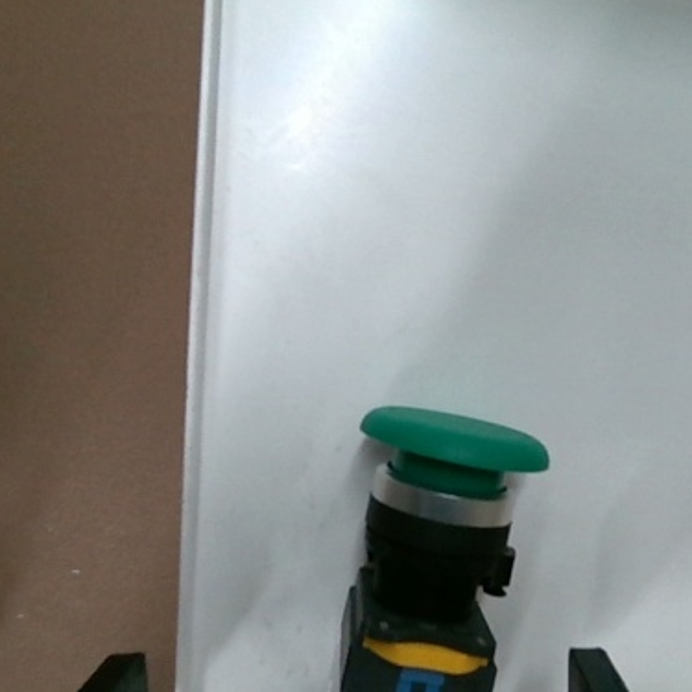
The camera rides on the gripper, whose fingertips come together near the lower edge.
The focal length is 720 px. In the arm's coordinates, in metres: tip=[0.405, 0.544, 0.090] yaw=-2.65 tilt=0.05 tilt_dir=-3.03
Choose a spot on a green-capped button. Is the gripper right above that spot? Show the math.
Green-capped button: at (436, 595)
Spot straight below the gripper: (357, 663)
Error right in the picture: about 0.017 m
Error up in the picture: about 0.024 m
Picture right, in the arm's axes = (cos(yaw), sin(yaw)) = (cos(-2.65), sin(-2.65)) = (-0.882, -0.472)
Picture up, in the arm's axes = (-sin(yaw), cos(yaw)) = (0.472, -0.882)
Move = error right * picture right + error up * picture up = 0.017 * (-0.882, -0.472) + 0.024 * (0.472, -0.882) = (-0.004, -0.029) m
Target = tip + move = (0.405, 0.544) + (-0.004, -0.029) = (0.401, 0.515) m
Distance to move = sqrt((-0.004)^2 + (-0.029)^2) = 0.029 m
Lined up (within 0.02 m)? 0.029 >= 0.02, so no
